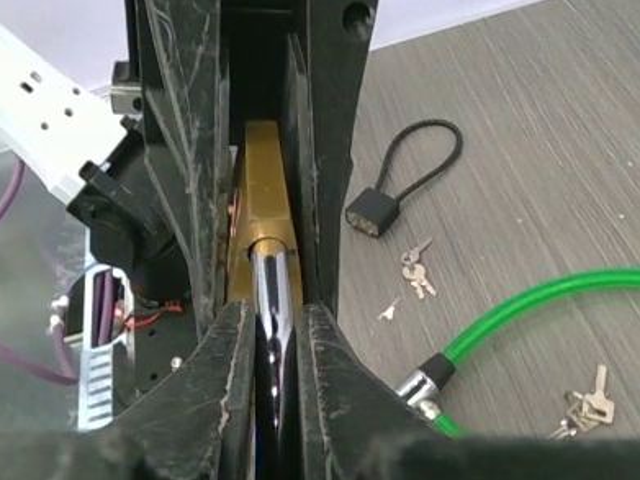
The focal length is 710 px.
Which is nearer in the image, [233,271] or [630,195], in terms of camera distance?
[233,271]

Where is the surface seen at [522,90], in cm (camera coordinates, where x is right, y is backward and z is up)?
(18.3, -64.6, 13.5)

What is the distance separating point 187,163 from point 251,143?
0.016 meters

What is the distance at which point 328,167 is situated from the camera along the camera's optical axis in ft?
0.557

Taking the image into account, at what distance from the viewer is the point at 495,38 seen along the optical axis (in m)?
0.704

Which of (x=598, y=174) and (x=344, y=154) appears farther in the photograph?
(x=598, y=174)

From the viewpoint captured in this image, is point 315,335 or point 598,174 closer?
point 315,335

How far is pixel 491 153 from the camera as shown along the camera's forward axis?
605mm

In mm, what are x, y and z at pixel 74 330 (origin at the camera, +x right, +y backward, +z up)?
(-202, -574, -74)

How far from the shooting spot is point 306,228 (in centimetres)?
16.7

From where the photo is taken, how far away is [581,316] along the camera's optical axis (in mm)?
490

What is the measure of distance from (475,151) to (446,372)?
0.738 ft

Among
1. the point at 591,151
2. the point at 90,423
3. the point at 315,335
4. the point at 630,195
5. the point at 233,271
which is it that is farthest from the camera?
the point at 591,151

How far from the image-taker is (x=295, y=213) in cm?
17.1

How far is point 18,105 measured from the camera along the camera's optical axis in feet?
1.425

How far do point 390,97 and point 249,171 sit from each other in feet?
1.762

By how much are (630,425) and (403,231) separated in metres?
0.217

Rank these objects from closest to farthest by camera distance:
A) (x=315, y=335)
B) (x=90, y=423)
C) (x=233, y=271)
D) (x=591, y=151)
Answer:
(x=315, y=335) < (x=233, y=271) < (x=90, y=423) < (x=591, y=151)

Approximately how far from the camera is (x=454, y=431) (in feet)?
1.434

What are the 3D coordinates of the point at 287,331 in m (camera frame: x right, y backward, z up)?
(-0.006, -0.126, -0.016)

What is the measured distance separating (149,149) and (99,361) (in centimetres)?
37.0

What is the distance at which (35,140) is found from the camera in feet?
1.442

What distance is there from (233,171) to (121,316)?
430 millimetres
